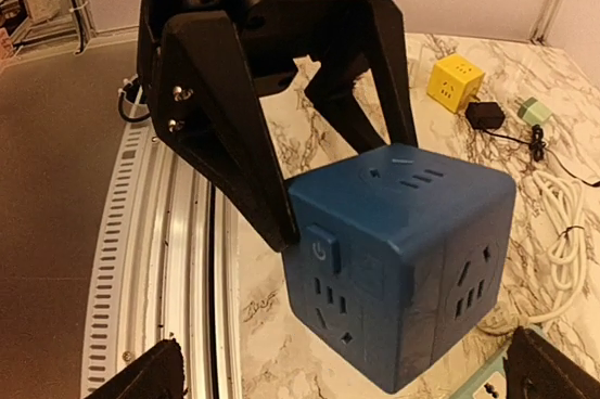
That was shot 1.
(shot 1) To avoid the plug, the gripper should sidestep left.
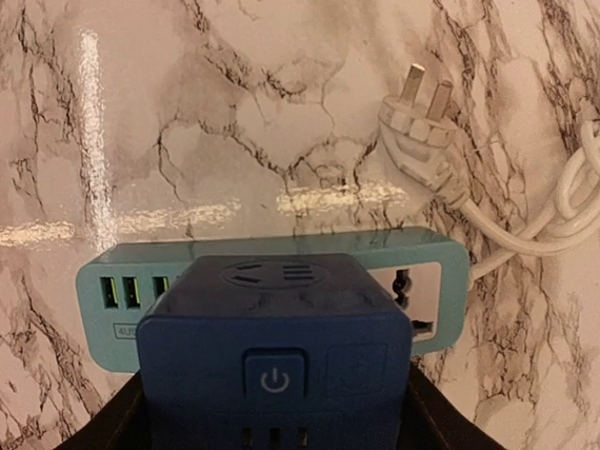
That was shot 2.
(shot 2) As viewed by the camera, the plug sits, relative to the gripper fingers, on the right.
